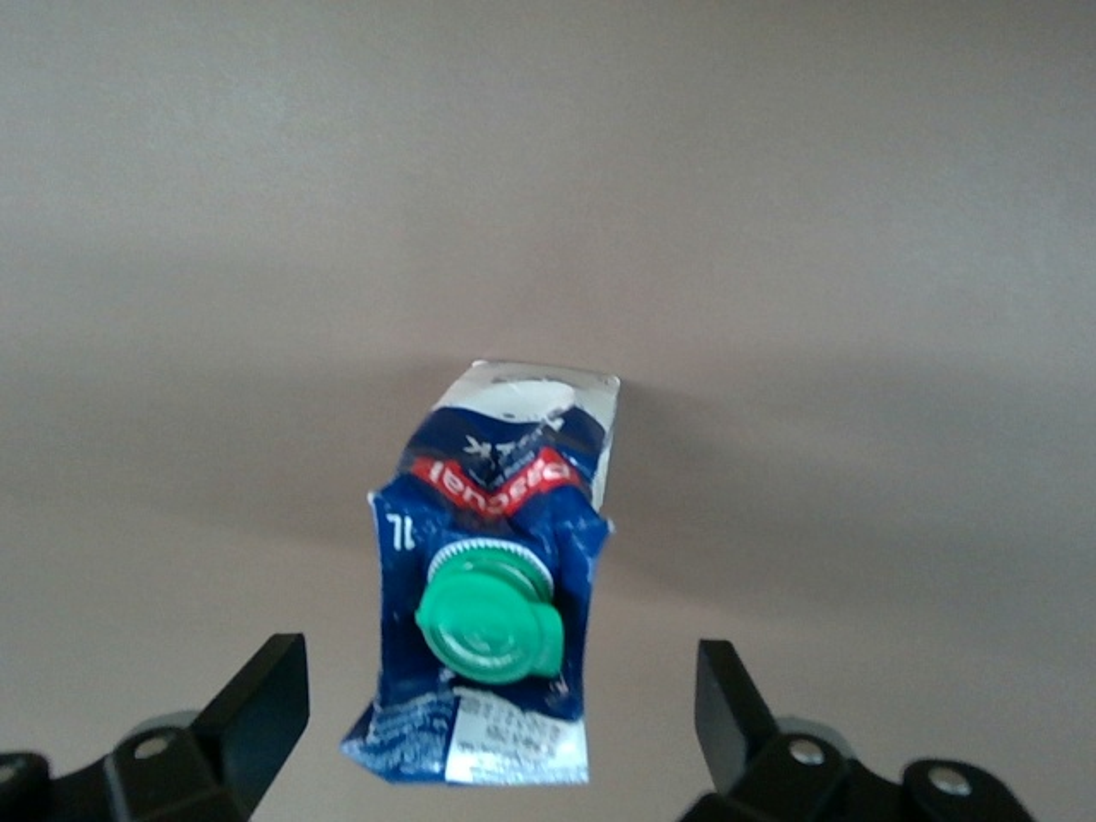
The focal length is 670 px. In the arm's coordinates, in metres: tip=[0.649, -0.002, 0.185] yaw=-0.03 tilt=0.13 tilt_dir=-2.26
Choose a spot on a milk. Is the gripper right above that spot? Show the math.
Milk: at (494, 565)
Where the gripper would land: (508, 654)
Gap right in the image ≈ -0.001 m
Gap up in the image ≈ 0.027 m
Image right, in the arm's axes = (cos(yaw), sin(yaw)) = (cos(-0.03), sin(-0.03)) = (1.000, -0.030)
Image up, in the arm's axes = (-sin(yaw), cos(yaw)) = (0.030, 1.000)
Move = gap right * image right + gap up * image up = -0.001 * (1.000, -0.030) + 0.027 * (0.030, 1.000) = (0.000, 0.027) m
Goal = tip + move = (0.649, -0.002) + (0.000, 0.027) = (0.649, 0.025) m
Distance to move = sqrt(0.000^2 + 0.027^2) = 0.027 m
Lined up (within 0.02 m)? 0.027 >= 0.02, so no
